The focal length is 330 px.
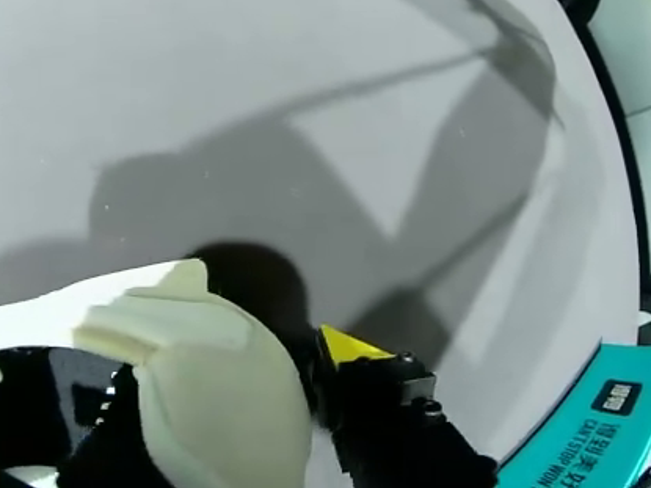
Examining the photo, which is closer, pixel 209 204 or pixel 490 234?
pixel 209 204

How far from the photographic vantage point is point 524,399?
0.244m

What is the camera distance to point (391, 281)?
0.188 m

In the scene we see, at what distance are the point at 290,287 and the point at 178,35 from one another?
153 mm

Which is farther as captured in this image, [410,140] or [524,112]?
[524,112]

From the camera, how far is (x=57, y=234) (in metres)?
0.120

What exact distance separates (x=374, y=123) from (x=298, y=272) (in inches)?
3.90

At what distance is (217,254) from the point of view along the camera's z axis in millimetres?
151

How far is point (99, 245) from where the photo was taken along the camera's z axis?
5.08 inches

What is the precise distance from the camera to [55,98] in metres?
0.118

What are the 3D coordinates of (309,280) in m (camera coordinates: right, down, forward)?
(-0.008, 0.018, 0.169)

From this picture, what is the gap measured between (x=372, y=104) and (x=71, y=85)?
0.581ft

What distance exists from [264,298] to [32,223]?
124 mm

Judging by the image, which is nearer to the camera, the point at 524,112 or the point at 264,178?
the point at 264,178

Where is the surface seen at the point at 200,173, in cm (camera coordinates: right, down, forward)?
(-6.0, -3.4, 15.0)

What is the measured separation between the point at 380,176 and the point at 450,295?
0.091m

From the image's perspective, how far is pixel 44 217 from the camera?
11.7 cm

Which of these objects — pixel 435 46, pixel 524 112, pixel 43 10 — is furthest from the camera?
pixel 524 112

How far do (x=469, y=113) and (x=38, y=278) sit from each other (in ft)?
0.977

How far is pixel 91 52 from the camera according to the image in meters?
0.126

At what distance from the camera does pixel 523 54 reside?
0.921 feet

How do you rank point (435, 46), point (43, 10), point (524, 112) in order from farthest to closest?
point (524, 112)
point (435, 46)
point (43, 10)

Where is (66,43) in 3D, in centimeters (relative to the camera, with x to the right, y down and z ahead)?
(-14.5, -11.1, 11.9)
